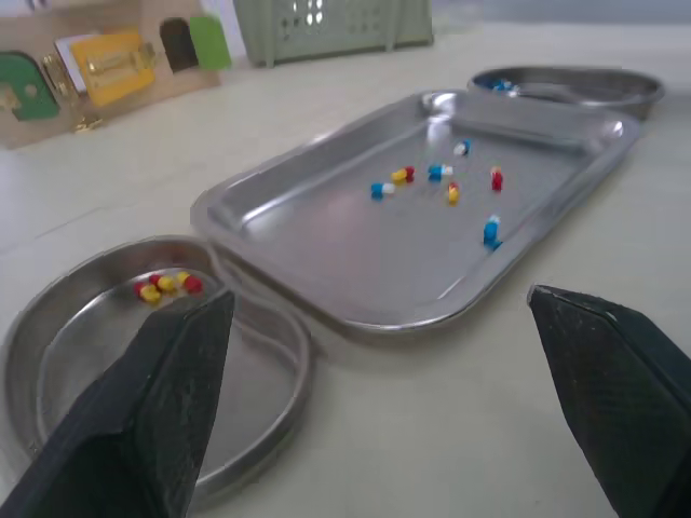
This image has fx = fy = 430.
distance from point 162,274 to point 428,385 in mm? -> 170
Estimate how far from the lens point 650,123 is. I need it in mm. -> 363
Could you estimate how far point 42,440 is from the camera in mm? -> 168
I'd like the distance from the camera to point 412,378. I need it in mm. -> 181
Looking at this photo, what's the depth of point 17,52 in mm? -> 461
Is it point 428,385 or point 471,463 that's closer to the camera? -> point 471,463
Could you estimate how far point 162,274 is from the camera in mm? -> 254
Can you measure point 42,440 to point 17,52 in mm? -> 485
